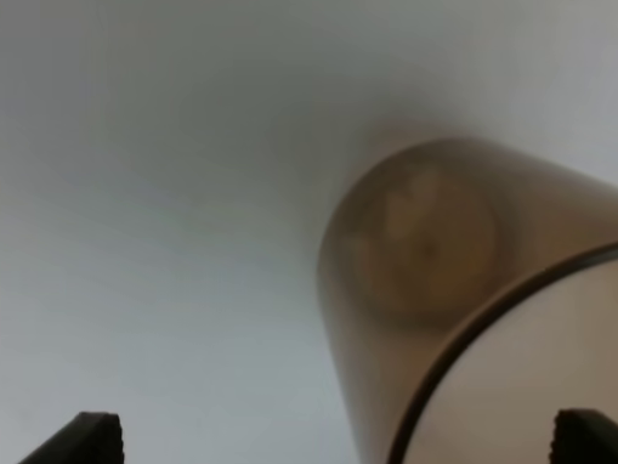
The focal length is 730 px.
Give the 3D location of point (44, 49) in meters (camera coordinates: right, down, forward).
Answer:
(-0.056, -0.038, 0.158)

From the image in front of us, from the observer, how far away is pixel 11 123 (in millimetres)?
162

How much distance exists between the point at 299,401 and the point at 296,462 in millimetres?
18

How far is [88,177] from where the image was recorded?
0.167 metres

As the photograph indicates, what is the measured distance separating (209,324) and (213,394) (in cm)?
1.9

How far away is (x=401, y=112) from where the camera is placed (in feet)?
0.571

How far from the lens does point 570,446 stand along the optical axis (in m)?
0.113

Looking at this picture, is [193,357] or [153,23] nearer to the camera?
[153,23]

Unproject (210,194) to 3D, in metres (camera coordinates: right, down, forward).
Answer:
(-0.023, -0.009, 0.173)

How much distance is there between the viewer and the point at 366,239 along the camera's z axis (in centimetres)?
17.9

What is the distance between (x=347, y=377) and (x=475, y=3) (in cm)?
9.4

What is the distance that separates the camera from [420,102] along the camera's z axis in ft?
0.571

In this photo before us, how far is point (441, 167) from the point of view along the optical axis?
0.178 meters

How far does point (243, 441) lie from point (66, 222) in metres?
0.073

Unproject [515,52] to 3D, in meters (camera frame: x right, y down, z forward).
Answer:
(0.048, -0.042, 0.174)

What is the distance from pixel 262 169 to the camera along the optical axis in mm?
173

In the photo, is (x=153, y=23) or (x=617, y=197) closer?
(x=153, y=23)

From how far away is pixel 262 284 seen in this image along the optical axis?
18.1 centimetres

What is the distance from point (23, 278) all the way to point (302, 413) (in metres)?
0.077
